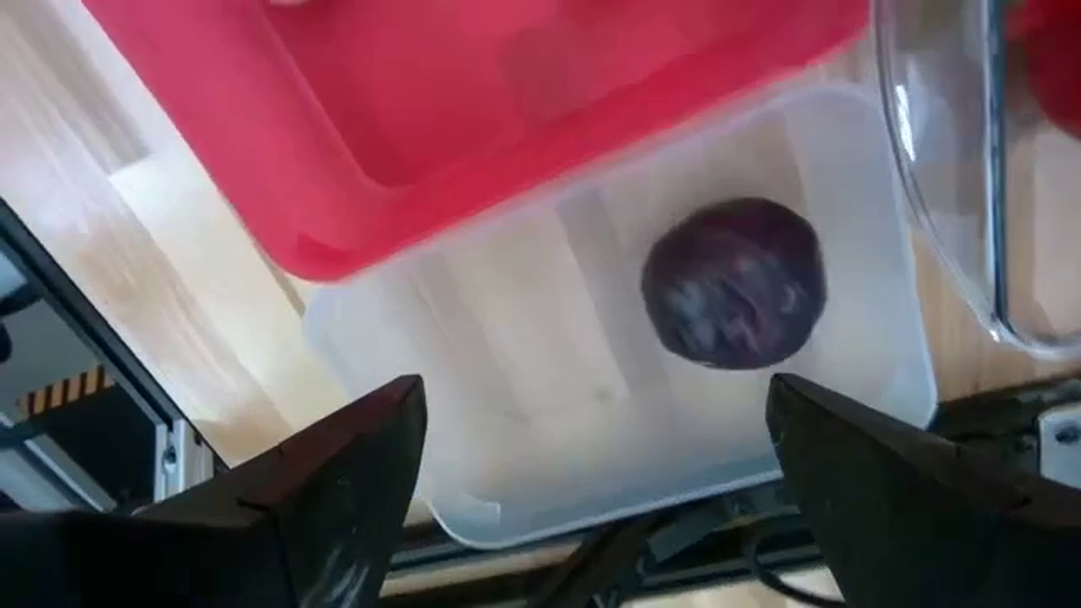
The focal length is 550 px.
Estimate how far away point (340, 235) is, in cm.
19.6
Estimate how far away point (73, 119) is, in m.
0.225
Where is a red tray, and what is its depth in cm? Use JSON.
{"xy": [374, 115], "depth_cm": 21.3}
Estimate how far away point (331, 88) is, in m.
0.210
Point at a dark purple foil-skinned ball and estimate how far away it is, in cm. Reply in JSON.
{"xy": [733, 276], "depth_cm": 18.8}
